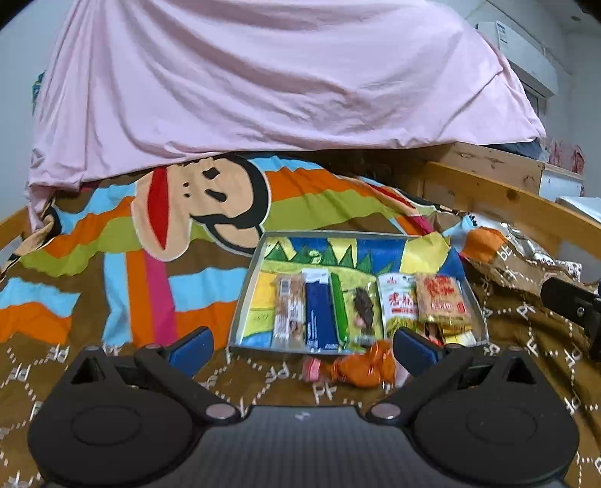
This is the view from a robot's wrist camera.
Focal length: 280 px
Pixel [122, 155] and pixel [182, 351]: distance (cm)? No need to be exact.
Approximately 69 centimeters.
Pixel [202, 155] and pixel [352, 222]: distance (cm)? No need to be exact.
Approximately 37 centimeters.
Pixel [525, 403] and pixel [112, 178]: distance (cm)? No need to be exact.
Approximately 77 centimeters.
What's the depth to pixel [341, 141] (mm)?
It's 640 millimeters away.
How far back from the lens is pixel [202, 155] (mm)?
599 millimeters or so.
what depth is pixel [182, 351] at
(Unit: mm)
It's roughly 103 millimeters from the lens.
